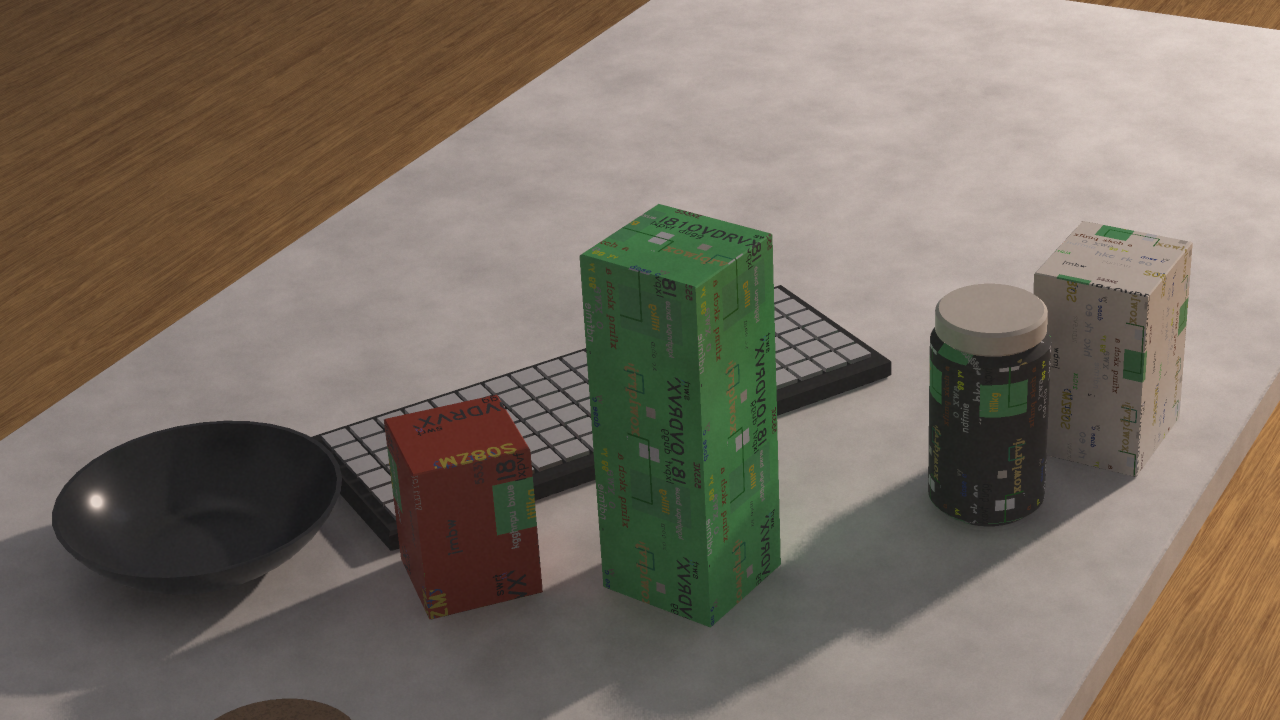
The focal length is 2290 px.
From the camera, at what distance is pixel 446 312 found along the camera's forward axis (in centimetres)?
159.7

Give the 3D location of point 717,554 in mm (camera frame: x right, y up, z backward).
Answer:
(42, -106, -1243)

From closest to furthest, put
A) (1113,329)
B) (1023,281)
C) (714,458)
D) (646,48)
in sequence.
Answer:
(714,458), (1113,329), (1023,281), (646,48)

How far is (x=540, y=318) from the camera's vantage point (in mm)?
1582

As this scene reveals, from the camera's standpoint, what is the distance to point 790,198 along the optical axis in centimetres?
172.8

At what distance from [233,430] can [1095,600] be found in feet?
1.730

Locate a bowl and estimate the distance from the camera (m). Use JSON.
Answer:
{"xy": [198, 505], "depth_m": 1.387}

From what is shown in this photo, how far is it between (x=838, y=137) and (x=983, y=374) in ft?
1.896

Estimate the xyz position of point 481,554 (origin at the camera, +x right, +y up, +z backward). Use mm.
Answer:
(-88, -108, -1270)

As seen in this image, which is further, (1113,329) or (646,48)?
(646,48)

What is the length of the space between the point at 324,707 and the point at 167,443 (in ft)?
0.855

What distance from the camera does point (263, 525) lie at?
1365 mm

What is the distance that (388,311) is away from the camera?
160.3 cm

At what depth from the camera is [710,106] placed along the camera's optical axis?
1.889 meters

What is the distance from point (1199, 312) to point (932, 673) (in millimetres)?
443

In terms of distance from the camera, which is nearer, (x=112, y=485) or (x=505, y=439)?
(x=505, y=439)

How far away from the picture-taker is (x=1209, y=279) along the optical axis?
62.26 inches

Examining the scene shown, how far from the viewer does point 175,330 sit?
5.231 feet
